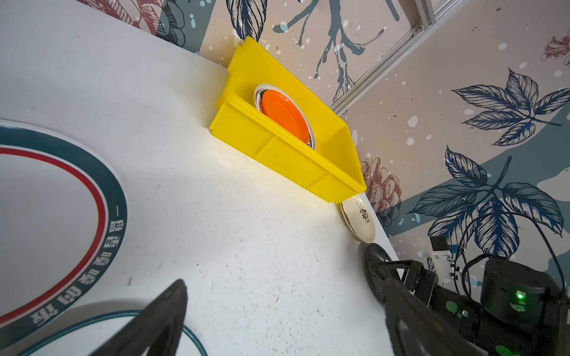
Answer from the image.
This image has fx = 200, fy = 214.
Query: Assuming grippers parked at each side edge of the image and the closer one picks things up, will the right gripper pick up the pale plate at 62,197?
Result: no
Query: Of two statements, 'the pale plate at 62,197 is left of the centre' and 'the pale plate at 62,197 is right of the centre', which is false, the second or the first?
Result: the second
